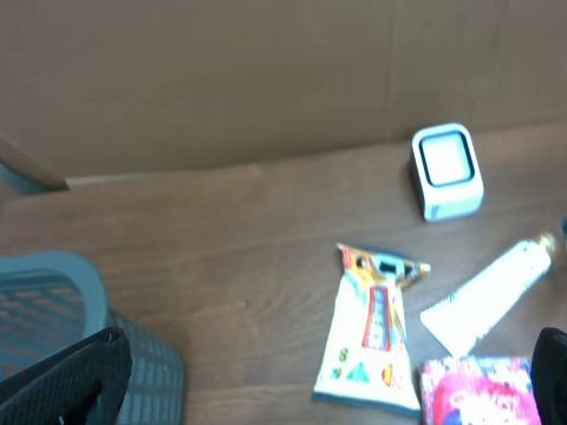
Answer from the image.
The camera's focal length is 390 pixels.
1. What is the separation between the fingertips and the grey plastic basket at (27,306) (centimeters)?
45
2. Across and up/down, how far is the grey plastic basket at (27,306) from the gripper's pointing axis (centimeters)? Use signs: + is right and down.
(-32, 20)
